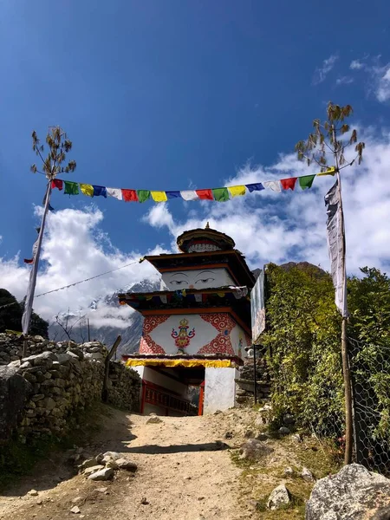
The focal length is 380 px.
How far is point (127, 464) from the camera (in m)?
6.715
